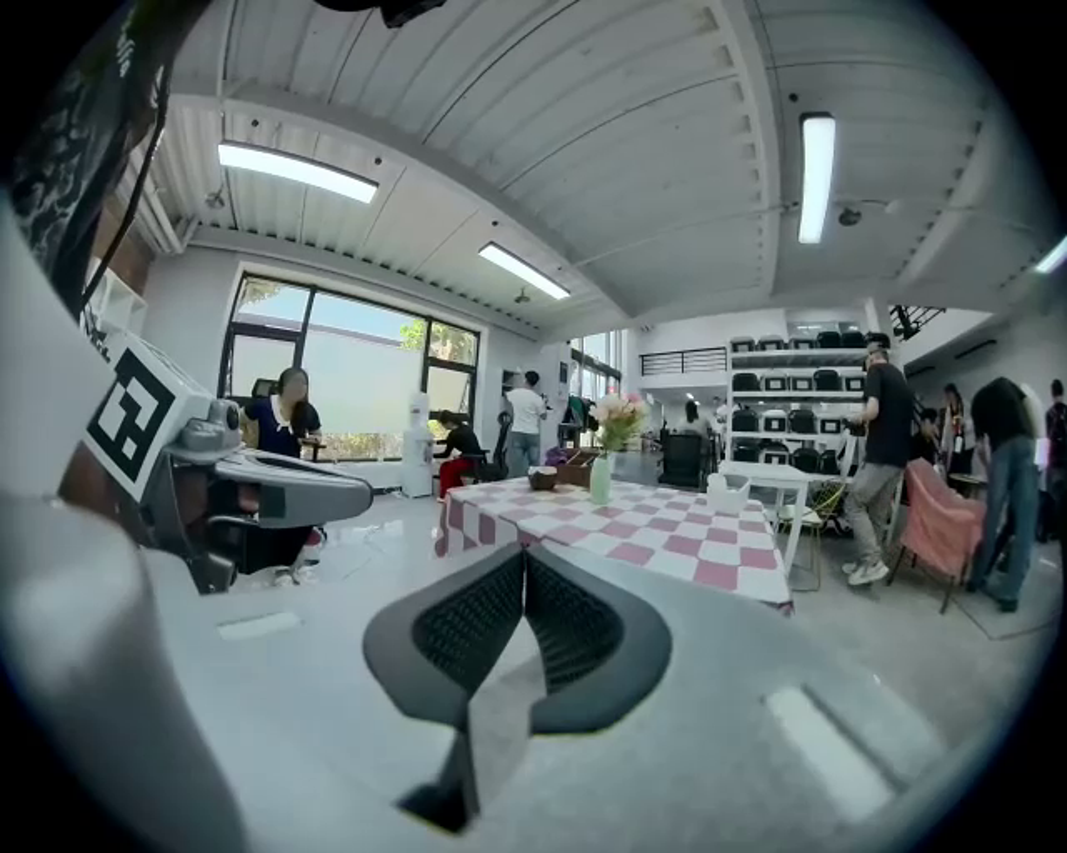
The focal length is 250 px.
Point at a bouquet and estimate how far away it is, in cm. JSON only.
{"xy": [621, 415], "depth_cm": 64.8}
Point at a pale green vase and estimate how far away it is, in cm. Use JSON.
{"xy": [602, 468], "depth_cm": 65.1}
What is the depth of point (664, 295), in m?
3.076
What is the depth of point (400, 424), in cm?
339.0
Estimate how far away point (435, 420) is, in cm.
383.8
